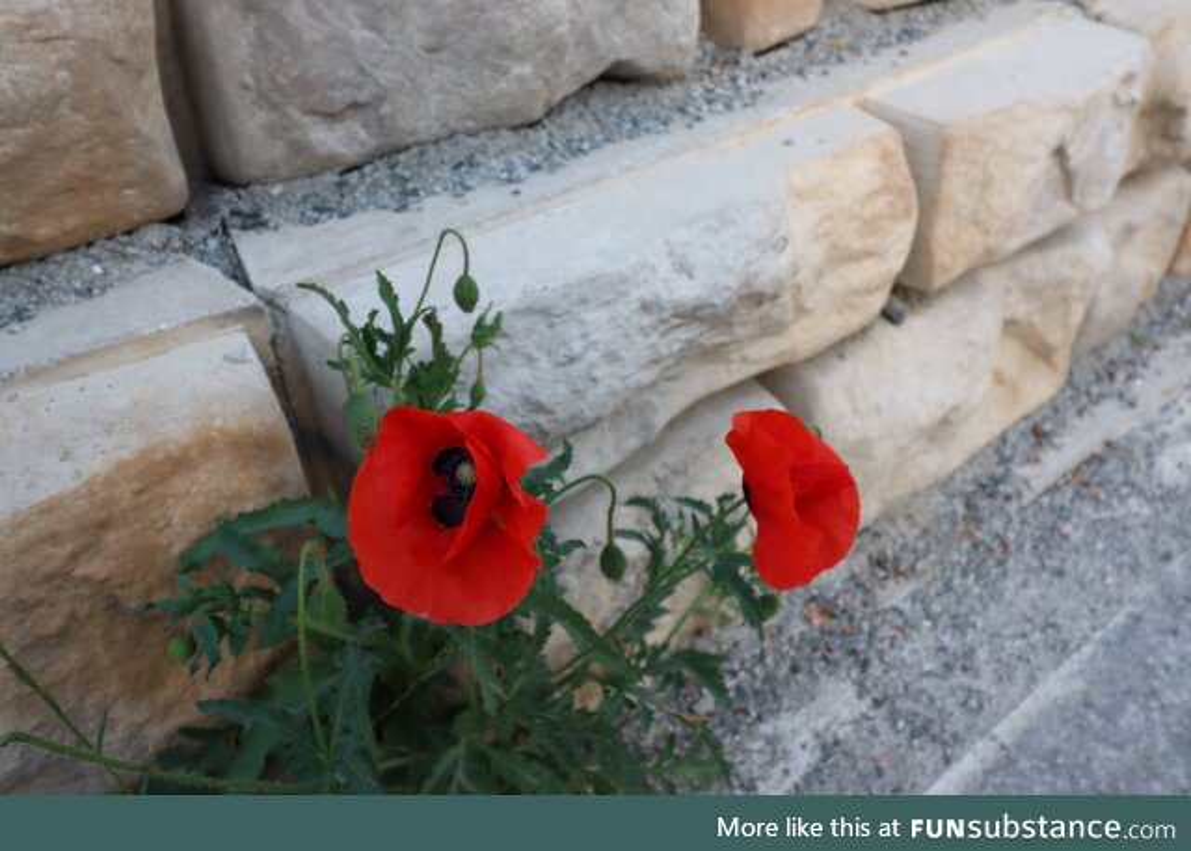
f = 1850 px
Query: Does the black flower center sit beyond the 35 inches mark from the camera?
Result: nope
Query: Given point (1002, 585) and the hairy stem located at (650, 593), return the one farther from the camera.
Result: point (1002, 585)
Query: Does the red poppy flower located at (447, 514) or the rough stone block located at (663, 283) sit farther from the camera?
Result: the rough stone block
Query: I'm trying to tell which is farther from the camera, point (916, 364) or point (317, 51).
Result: point (916, 364)
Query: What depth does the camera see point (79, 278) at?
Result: approximately 33.4 inches
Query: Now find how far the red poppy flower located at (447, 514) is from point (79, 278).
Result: approximately 10.9 inches
